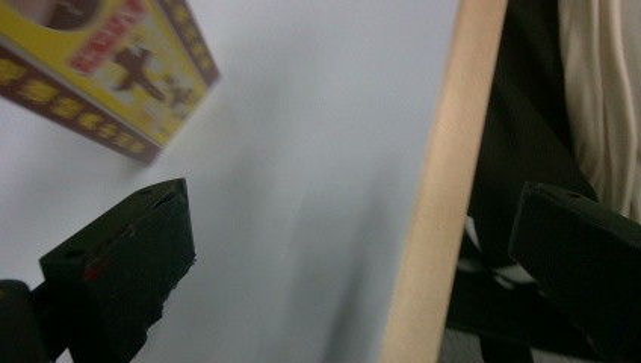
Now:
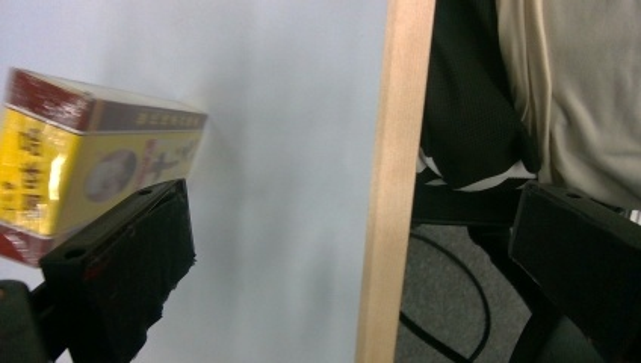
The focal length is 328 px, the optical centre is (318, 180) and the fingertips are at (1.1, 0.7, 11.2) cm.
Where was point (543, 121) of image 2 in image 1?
[622, 188]
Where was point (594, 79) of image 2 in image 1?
out of view
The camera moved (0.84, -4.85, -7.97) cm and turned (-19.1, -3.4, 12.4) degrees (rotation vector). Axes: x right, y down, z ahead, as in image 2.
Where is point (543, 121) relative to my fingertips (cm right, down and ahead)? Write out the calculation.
Match in image 1: (622, 188)
Lens distortion: small
With the camera's turn undone = (622, 188) rotated by (19.1, 3.4, -12.4) degrees = (671, -8)
Shift in y = -8 - 121 = -129 px
Pixels from centre = -8 - 180 = -188 px
Depth = (focal length × move down - pixels from centre × move ahead) / shift = (328 × (-4.85) - (-188) × (-7.97)) / (-129) = (-1590.8 - 1498.36) / (-129) = -3089.16 / (-129) = 23.9 cm
Right of the camera ≈ 16.5 cm
Down from the camera ≈ -4.4 cm
Offset = (right, down, depth) - fingertips = (16.5, -4.4, 23.9) - (1.1, 0.7, 11.2) = (15.4, -5.1, 12.7) cm
Is that point where the fingertips would close? no
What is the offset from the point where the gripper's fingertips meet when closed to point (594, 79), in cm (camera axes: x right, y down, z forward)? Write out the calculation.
Match in image 1: out of view, so can't triangulate
Estimated depth ≈ 21.1 cm
Right of the camera ≈ 17.9 cm
Down from the camera ≈ -6.6 cm
Offset = (right, down, depth) - fingertips = (17.9, -6.6, 21.1) - (1.1, 0.7, 11.2) = (16.8, -7.3, 9.9) cm
Is that point where the fingertips would close? no
